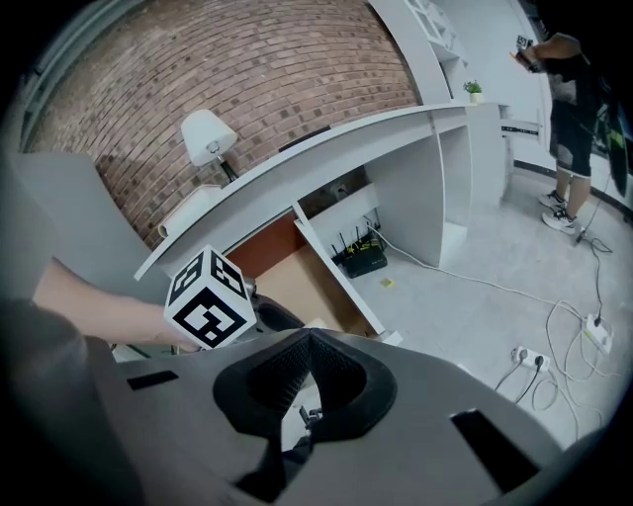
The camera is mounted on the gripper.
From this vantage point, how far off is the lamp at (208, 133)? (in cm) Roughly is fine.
38 centimetres
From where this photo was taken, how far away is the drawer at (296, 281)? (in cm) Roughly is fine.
37 centimetres
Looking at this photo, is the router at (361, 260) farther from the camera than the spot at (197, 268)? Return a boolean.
True
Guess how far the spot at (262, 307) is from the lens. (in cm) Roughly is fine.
21 centimetres
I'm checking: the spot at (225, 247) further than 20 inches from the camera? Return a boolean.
False
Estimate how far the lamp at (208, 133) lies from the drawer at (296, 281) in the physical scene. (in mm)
594 millimetres
